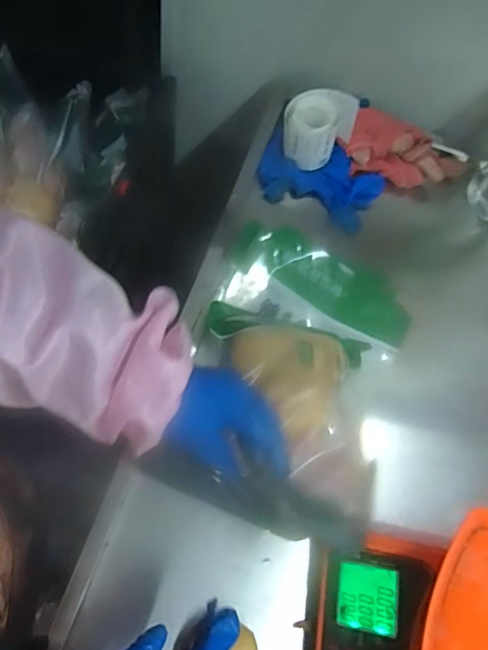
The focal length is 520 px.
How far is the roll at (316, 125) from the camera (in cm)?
66.7
